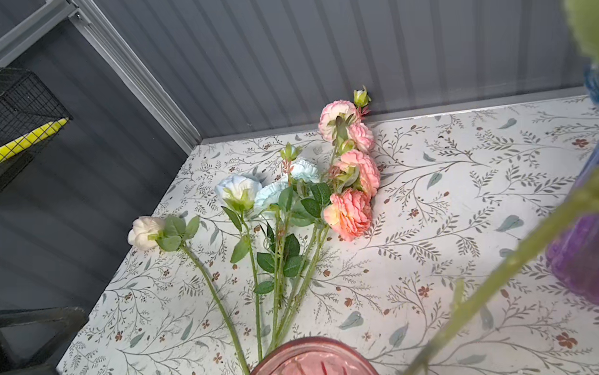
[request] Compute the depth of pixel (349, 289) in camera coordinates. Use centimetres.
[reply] 43.0 cm or so.
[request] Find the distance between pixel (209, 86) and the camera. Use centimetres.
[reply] About 77.1 cm.
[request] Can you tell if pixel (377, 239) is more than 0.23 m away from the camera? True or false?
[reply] True
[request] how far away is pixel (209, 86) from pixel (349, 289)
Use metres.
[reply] Best guess: 0.560 m.
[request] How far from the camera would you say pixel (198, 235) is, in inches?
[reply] Pixel (198, 235) sits about 25.4 in away.
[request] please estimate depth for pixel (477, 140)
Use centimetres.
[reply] Estimated at 48.9 cm.
